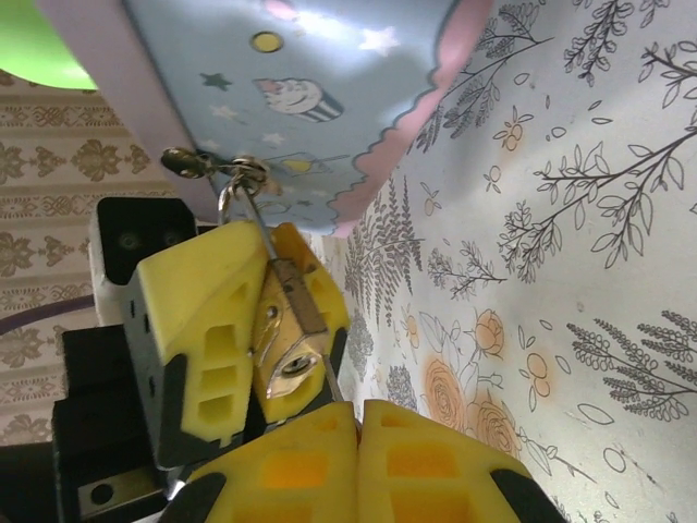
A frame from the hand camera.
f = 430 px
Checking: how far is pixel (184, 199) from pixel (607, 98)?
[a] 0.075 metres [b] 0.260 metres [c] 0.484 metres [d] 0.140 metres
[d] 0.140 metres
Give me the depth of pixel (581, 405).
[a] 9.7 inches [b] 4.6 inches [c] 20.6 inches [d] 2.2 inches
[b] 4.6 inches
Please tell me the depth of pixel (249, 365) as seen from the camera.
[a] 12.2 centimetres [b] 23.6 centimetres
[a] 12.2 centimetres
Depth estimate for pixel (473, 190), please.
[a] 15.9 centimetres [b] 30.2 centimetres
[a] 15.9 centimetres
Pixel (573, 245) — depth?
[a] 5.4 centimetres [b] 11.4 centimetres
[b] 11.4 centimetres
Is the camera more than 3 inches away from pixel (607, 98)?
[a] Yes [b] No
[a] Yes
